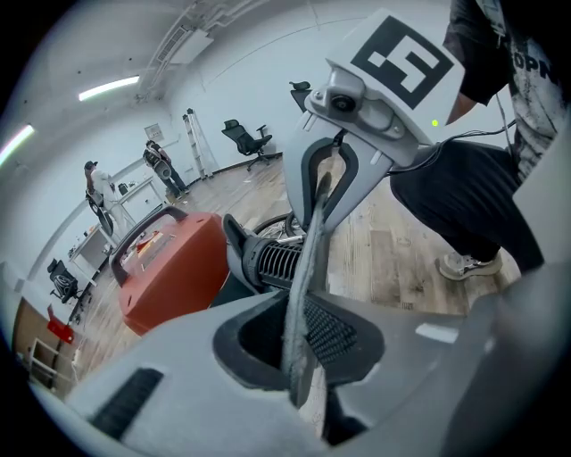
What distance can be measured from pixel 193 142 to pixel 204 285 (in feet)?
14.14

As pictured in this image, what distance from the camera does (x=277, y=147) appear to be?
2.52 metres

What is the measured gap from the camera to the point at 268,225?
2.603ft

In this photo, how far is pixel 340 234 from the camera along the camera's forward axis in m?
0.64

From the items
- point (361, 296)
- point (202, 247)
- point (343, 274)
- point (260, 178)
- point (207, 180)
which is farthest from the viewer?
point (207, 180)

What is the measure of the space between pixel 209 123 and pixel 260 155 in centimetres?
175.8

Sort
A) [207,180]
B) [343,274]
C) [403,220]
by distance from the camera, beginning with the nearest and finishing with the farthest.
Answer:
1. [343,274]
2. [403,220]
3. [207,180]

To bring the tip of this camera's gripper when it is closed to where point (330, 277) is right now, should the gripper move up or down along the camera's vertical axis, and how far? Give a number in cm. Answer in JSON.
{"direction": "down", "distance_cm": 14.8}

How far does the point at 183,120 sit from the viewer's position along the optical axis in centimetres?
246.3

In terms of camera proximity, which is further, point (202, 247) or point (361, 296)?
point (361, 296)

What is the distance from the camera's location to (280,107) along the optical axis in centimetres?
194.3

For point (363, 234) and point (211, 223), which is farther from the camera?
point (363, 234)

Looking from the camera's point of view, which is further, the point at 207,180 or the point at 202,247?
the point at 207,180

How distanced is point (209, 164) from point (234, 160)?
918 millimetres

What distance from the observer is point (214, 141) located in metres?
2.84

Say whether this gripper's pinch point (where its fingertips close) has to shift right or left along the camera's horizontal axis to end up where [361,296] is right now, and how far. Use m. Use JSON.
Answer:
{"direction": "right", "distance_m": 0.236}

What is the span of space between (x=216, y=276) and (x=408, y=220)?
2.645 feet

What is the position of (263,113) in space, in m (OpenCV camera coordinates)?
(-0.496, -2.115, 2.101)

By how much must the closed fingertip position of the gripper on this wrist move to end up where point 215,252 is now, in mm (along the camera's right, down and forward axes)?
(-96, -22, 36)

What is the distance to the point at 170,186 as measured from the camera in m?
2.56

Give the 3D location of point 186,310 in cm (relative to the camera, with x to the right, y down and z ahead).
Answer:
(-10.6, 8.7, 10.4)

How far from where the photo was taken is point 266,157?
8.838 feet

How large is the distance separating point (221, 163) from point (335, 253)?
3.85 meters

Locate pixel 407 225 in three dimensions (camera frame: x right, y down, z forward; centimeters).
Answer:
(57.6, 0.1, 53.8)

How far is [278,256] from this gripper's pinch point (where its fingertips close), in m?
0.04

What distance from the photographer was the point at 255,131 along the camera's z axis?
7.873 feet

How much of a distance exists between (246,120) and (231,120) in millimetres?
307
